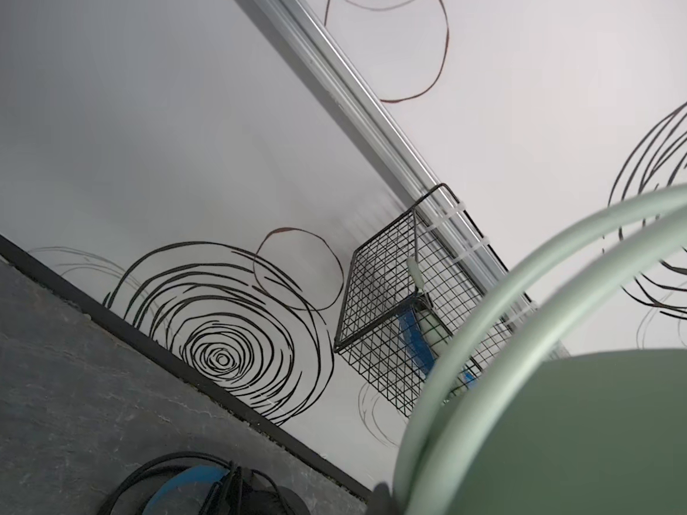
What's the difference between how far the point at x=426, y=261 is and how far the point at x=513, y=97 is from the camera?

I'd say 7.5 centimeters.

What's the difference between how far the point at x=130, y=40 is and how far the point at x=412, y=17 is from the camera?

I'd say 6.3 centimeters.

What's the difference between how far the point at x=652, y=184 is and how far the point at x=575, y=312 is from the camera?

I'd say 33.2 centimeters.

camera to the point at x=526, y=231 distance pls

Somewhere near 43.9 centimeters.

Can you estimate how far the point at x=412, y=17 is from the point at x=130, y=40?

Around 27.5 centimeters.

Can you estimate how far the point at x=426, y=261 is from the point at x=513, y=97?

Approximately 18.8 centimeters.

